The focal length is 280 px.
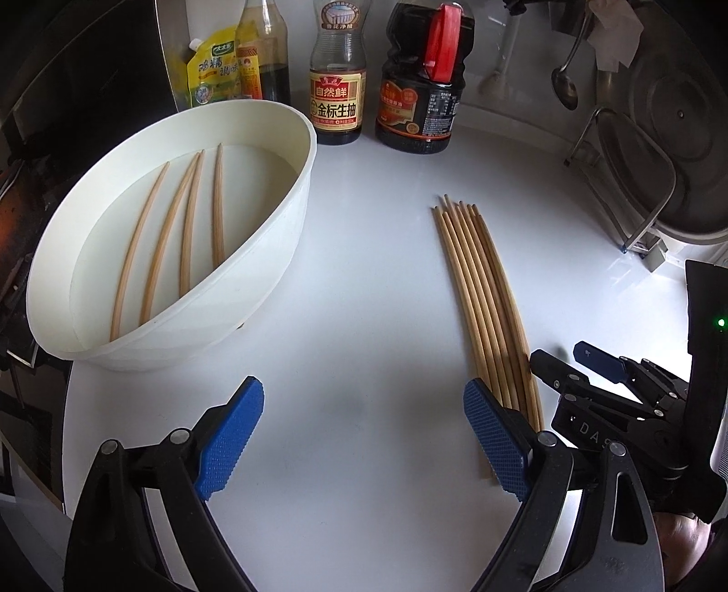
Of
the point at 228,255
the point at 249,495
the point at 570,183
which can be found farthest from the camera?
the point at 570,183

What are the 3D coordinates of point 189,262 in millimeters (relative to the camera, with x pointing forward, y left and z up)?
(178, 130, 31)

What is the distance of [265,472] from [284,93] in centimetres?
39.4

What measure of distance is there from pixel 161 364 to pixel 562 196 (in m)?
0.49

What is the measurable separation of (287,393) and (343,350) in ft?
0.15

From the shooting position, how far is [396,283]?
212 mm

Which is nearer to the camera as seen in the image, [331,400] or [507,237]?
[331,400]

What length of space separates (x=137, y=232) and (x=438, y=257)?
275 mm

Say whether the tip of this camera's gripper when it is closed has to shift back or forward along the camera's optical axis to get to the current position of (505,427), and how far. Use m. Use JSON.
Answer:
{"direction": "back", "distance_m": 0.054}

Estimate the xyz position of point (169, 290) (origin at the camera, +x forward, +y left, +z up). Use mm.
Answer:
(166, 142, 10)

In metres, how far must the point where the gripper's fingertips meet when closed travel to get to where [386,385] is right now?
0.05

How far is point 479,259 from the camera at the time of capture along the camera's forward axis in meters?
0.23

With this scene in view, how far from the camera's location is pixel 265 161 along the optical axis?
24.2cm

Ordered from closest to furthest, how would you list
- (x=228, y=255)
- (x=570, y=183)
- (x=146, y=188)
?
(x=228, y=255) < (x=146, y=188) < (x=570, y=183)

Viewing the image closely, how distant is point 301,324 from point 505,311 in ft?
0.52

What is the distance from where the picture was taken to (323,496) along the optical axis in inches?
5.41

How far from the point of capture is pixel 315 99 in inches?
9.99

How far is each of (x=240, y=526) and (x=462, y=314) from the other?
0.716 ft

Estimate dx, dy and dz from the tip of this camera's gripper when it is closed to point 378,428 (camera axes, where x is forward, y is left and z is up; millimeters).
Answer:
(30, -9, -42)

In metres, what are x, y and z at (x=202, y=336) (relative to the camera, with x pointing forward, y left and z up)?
(0.137, 0.091, -0.018)

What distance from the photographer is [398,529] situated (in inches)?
5.07

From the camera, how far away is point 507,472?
0.07 m

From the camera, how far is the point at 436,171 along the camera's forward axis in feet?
0.96

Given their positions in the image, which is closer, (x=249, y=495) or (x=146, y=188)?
(x=249, y=495)

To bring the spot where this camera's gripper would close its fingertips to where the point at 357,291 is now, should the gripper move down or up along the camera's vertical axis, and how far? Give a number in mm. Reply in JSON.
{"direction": "up", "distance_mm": 44}

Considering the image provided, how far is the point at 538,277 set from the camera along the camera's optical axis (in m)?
0.23
